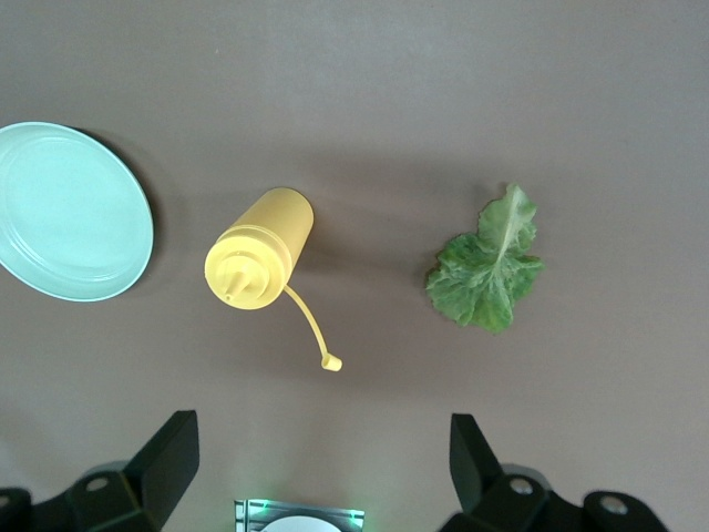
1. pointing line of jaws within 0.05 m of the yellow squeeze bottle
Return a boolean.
false
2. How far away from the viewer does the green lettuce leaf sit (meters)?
roughly 0.478 m
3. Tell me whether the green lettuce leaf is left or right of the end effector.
right
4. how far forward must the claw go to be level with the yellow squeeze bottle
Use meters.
roughly 0.156 m
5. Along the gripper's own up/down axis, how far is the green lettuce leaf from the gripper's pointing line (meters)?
up by 0.004 m
